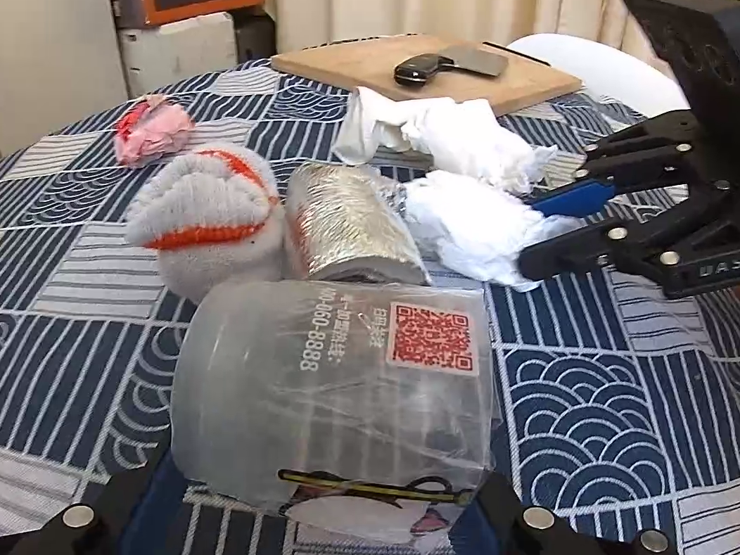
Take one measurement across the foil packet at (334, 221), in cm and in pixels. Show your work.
Physical span ~ 4.4 cm
Endpoints: (286, 219), (406, 226)
Span in pixels = sqrt((406 - 286)**2 + (226 - 219)**2) = 120 px
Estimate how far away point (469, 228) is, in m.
0.180
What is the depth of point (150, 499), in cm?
8.3
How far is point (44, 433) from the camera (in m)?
0.145
